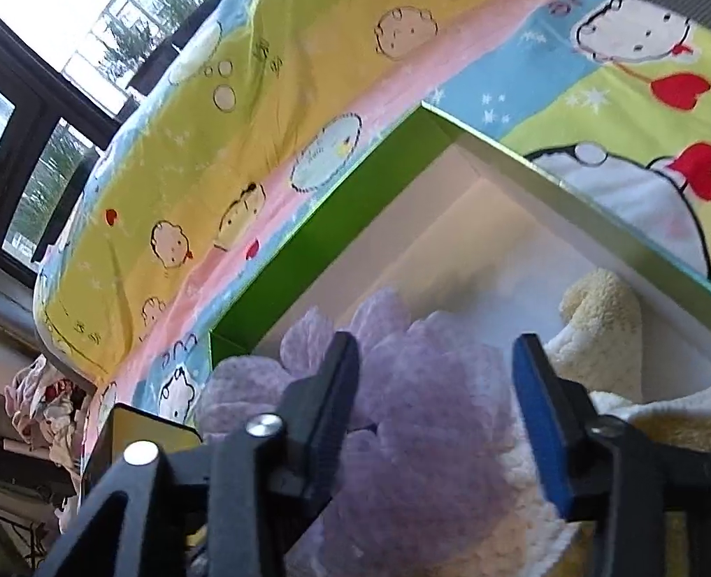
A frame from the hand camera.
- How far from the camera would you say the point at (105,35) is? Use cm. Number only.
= 96
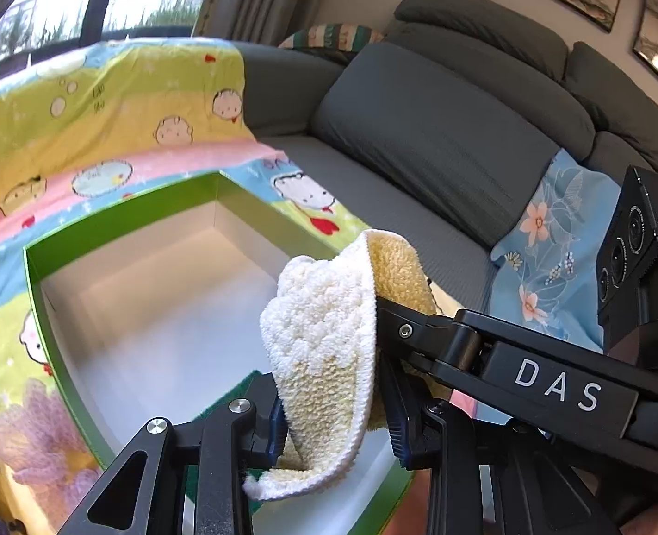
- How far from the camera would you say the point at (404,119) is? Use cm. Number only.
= 57
